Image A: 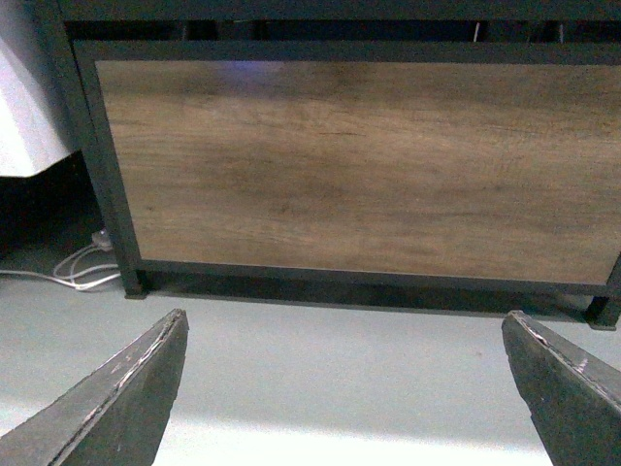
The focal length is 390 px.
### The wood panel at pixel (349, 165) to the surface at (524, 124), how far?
0.273 m

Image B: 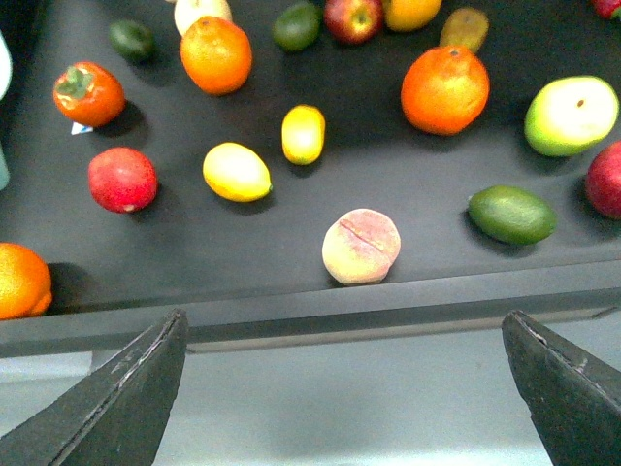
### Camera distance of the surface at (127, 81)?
0.614 m

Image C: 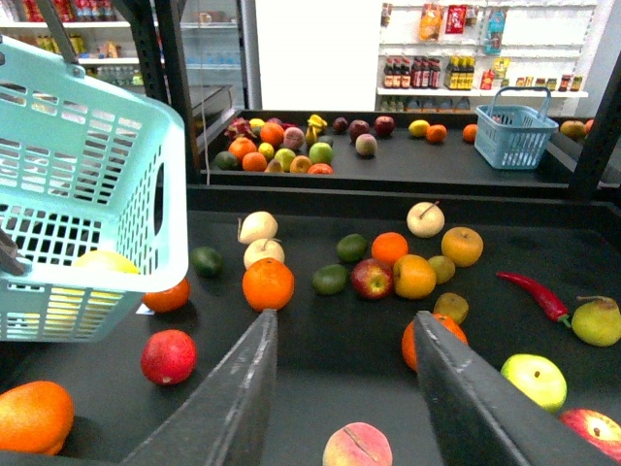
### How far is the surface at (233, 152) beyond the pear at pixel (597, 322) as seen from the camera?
0.827 m

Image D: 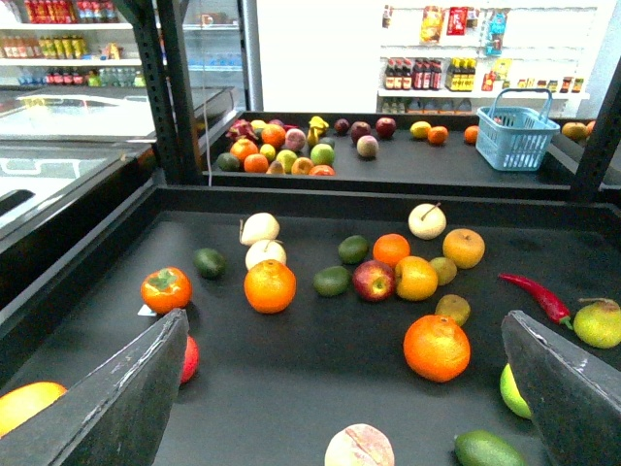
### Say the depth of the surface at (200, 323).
0.720 m

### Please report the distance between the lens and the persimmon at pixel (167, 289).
0.705 m

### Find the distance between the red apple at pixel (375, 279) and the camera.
0.739 m

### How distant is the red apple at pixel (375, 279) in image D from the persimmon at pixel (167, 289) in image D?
0.387 m

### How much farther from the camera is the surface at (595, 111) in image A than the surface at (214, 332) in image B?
0.177 m

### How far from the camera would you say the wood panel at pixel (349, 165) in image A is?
0.644 m

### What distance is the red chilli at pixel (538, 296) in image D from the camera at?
0.750 m

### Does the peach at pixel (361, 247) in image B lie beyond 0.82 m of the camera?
no

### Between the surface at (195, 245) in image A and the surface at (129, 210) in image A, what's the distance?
0.139 m

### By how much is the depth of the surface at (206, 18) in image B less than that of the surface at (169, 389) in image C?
0.086 m

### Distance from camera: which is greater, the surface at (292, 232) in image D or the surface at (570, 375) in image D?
the surface at (292, 232) in image D

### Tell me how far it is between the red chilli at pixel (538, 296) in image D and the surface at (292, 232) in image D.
0.567 m

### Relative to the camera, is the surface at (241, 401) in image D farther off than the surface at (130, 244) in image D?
no

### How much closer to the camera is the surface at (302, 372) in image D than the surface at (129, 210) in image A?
0.107 m

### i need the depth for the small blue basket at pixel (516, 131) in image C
1.389 m

